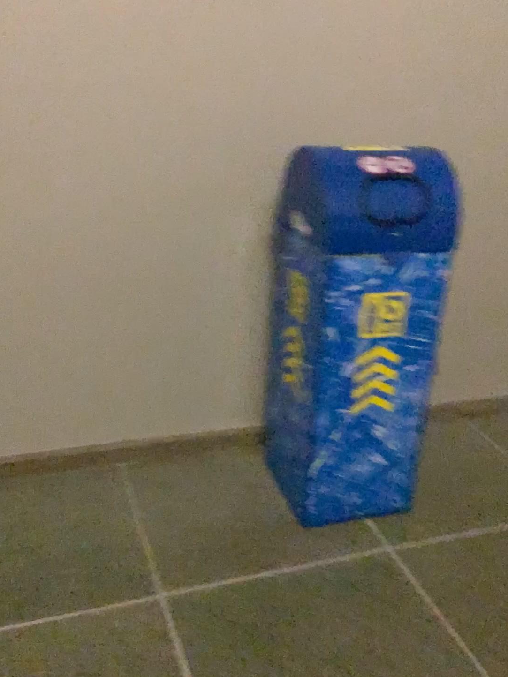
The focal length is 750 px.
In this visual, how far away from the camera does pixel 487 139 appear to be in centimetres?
256

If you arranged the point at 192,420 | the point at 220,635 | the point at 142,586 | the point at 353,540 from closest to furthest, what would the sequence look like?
the point at 220,635, the point at 142,586, the point at 353,540, the point at 192,420

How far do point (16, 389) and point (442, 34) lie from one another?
172cm

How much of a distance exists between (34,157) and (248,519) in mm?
1208

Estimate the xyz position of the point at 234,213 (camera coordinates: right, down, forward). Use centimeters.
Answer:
(-6, -39, 237)

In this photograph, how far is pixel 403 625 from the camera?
1.88m

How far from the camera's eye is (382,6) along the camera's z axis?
2.26 metres

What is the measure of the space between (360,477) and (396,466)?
0.40 feet

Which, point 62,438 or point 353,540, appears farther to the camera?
point 62,438

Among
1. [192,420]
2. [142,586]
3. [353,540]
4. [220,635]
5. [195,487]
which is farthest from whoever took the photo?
[192,420]

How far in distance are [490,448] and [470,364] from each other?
1.21 feet

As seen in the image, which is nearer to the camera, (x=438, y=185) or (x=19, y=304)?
(x=438, y=185)

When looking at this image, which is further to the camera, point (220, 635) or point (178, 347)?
point (178, 347)

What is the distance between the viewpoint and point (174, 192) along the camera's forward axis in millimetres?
2277

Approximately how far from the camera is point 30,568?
202cm

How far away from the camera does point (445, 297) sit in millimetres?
2768

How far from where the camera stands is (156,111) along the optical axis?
217cm

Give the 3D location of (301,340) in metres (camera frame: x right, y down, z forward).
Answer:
(0.13, 0.00, 2.04)

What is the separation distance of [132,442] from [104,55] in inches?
47.8

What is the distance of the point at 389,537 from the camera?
2.21 meters

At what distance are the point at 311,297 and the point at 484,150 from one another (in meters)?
1.02

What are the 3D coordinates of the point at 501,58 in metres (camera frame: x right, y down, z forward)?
(0.81, -0.91, 2.45)

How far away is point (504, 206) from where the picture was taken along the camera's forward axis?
2.69m
